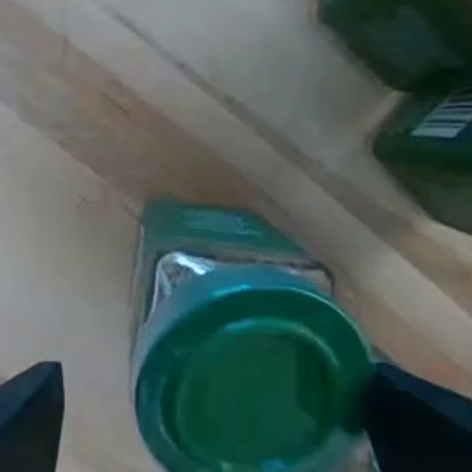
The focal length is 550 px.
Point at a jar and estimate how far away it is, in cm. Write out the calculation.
Location: (249, 356)
Edge pixels: (134, 347), (369, 353)
Size in the image = sqrt((369 - 134)^2 + (353 - 347)^2) = 235 px
Physical size ≈ 4.3 cm
Distance = focal length * physical size / size in the image = 550 * 4.3 / 235 = 10.1 cm
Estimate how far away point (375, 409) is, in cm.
10.1
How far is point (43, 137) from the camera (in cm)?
18.8
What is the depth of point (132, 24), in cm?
18.0
